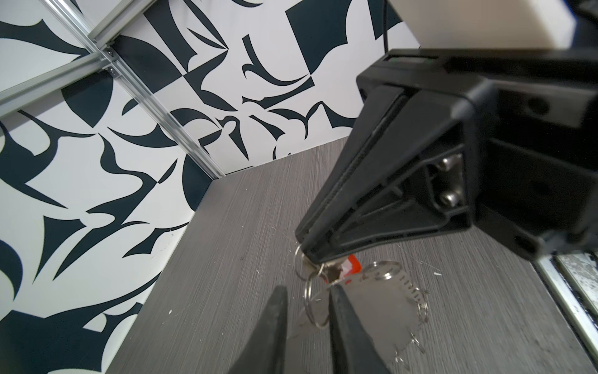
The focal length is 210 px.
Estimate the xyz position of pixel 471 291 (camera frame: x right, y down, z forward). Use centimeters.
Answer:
(19.8, 12.4, 24.7)

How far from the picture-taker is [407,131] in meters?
0.078

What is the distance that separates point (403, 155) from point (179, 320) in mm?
510

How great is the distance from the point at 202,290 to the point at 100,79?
577 mm

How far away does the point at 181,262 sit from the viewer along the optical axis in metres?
0.528

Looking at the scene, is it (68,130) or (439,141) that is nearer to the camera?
(439,141)

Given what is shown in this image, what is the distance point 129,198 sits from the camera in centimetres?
54.5

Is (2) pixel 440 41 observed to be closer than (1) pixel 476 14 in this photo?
No

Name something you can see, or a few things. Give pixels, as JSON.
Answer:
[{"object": "red-tag keys", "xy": [352, 266]}]

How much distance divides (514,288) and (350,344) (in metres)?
0.283

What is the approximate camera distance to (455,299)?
0.249 m

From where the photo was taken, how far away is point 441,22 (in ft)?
0.264

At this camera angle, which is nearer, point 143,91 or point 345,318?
point 345,318

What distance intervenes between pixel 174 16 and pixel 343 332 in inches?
26.73

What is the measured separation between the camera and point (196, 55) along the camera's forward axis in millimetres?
552

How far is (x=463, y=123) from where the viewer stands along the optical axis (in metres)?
0.068

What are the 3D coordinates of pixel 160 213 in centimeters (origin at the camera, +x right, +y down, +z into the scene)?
(-42.0, 9.0, 60.5)

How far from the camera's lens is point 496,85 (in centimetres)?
7.0
